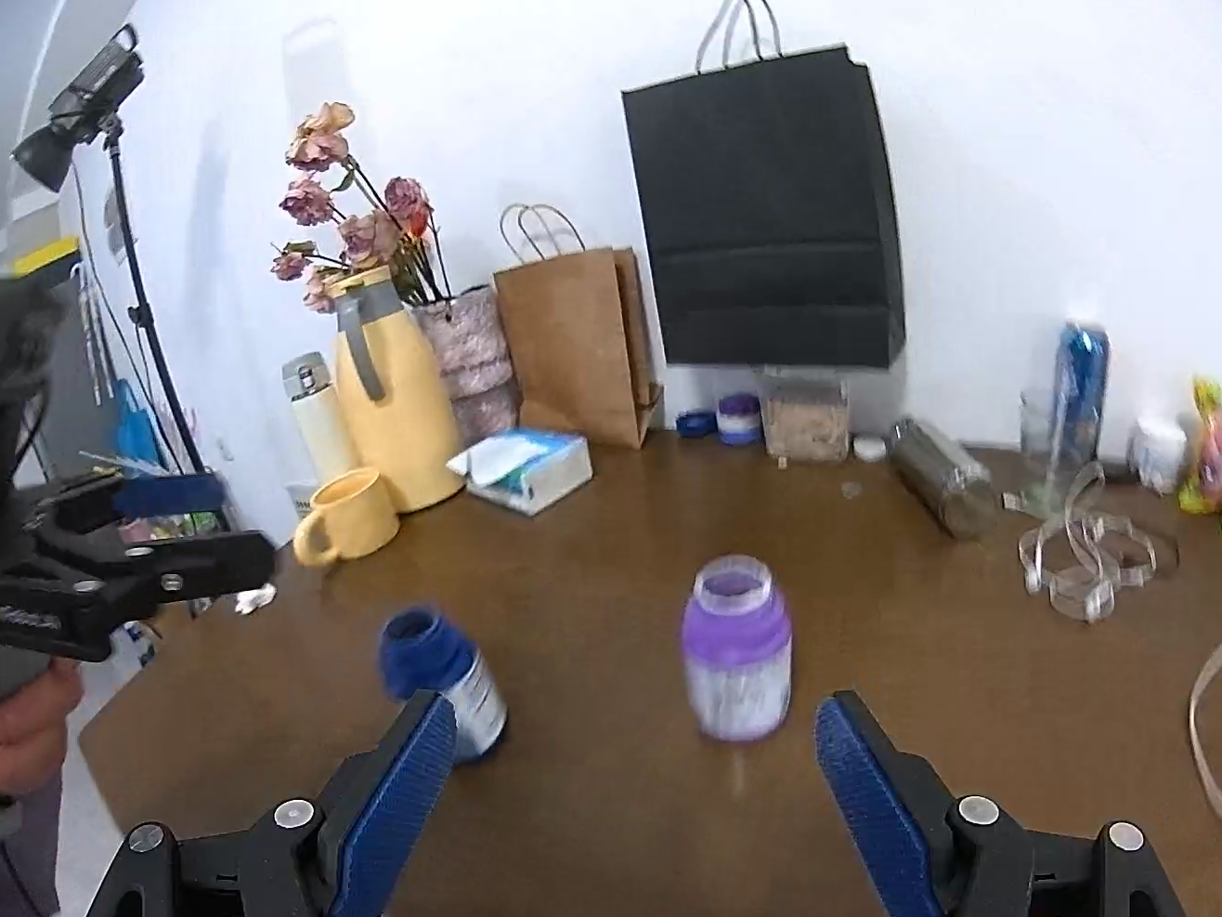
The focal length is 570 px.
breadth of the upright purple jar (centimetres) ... 6.2
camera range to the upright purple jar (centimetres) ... 29.5
